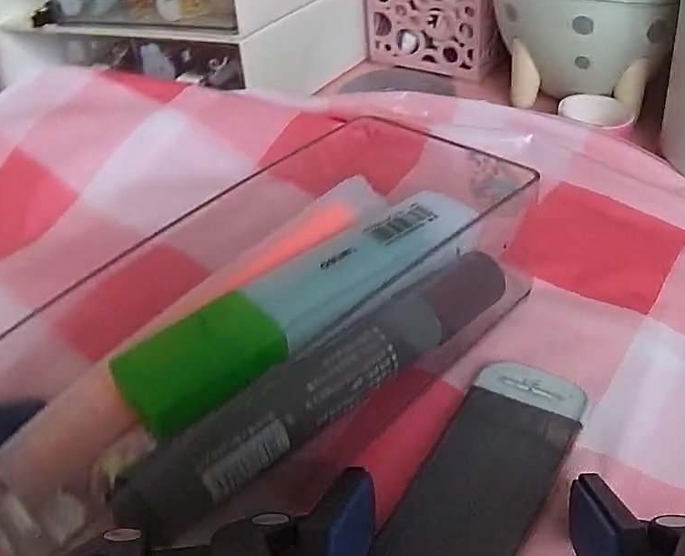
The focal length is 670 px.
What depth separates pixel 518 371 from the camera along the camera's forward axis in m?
0.18

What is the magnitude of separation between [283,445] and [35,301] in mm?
132

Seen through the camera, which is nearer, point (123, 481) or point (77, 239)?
point (123, 481)

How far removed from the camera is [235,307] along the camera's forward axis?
165 millimetres

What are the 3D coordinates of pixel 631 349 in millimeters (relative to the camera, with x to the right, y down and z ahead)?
(83, 20, 184)

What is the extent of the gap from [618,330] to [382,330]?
76mm

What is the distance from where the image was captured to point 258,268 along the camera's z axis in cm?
18.3

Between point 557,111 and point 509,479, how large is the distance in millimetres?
185

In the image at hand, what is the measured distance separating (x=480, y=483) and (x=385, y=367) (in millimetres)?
36

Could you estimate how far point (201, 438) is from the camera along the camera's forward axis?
0.14m

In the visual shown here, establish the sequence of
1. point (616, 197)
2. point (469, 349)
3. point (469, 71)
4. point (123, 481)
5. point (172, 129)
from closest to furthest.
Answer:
point (123, 481), point (469, 349), point (616, 197), point (172, 129), point (469, 71)

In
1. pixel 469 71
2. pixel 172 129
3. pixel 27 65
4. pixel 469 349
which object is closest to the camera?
pixel 469 349

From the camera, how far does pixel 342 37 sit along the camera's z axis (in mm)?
337

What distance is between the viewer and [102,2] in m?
0.31

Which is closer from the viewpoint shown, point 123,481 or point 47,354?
point 123,481

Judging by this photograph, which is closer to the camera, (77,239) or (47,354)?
(47,354)

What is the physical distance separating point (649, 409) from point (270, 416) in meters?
0.10

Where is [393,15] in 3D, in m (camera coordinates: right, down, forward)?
(0.022, -0.136, 0.335)

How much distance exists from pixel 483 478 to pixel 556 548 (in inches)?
0.96

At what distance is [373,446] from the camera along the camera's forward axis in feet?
0.56

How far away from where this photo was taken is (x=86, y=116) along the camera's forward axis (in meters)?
0.29

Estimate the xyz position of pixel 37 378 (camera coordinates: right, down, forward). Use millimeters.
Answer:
(-99, 29, 202)

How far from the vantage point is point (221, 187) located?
266 millimetres
